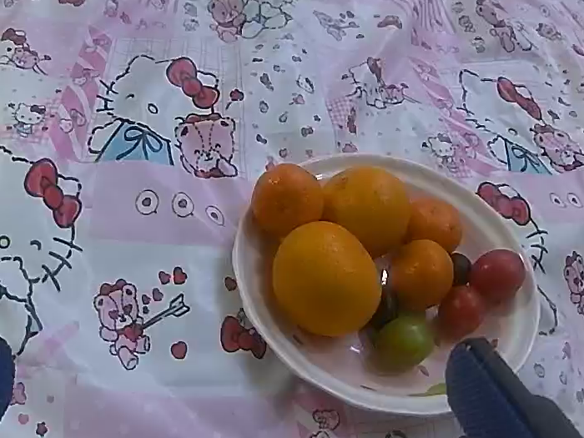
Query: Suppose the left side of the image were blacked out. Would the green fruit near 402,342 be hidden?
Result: No
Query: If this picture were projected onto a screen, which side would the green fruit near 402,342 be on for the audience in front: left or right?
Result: Right
